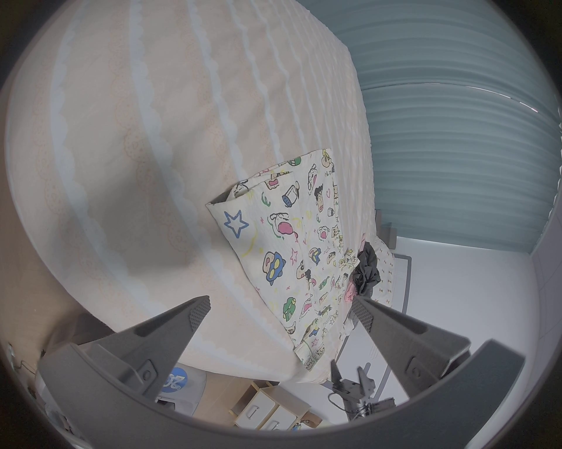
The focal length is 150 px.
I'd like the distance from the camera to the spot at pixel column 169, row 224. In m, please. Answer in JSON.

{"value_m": 0.115}

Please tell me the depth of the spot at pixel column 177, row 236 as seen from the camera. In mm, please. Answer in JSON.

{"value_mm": 122}

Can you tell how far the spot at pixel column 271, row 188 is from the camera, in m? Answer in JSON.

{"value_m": 0.201}

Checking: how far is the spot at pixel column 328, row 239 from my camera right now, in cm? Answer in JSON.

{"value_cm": 39.8}

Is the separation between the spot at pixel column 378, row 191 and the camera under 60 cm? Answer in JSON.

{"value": false}

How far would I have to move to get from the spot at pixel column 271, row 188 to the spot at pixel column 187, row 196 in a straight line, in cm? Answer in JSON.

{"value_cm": 10.8}

